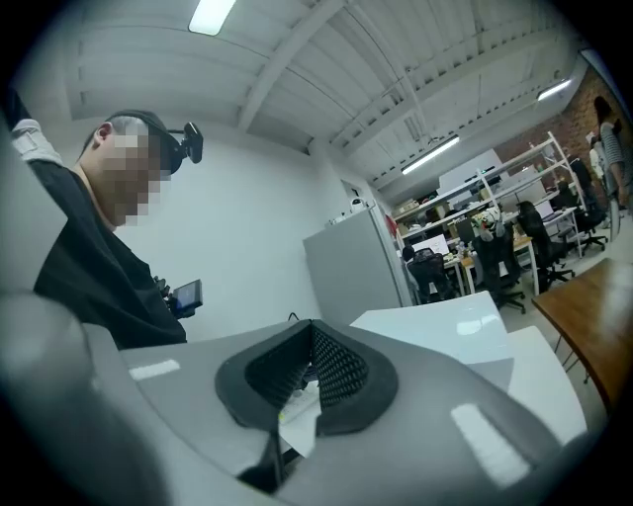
Length of the straight line joining the spot at pixel 259,223 and the spot at pixel 316,272 (cm)? Digits only. Answer: 51.1
Relative to the camera, is the spot at pixel 405,320 nearer than the spot at pixel 389,176? Answer: yes
Between the spot at pixel 326,221 and the spot at pixel 259,223, what's closest to the camera? Answer: spot at pixel 259,223
Say whether the spot at pixel 283,183 is located less than 300 cm from the camera that shot this. Answer: yes
How far away from the viewer does the spot at pixel 236,200 sit (cm)? Digits only. Answer: 92.6
How far off is the spot at pixel 316,272 from whoever took this picture (cm)? Digits only. Answer: 97.8
Give the 3D distance separating the spot at pixel 326,221 and the spot at pixel 283,183. Give it in cm. Digits only. Answer: 55.7
Could you work out the distance between the spot at pixel 236,200 and the spot at pixel 389,176 (cm)? Digits only. Answer: 314.7
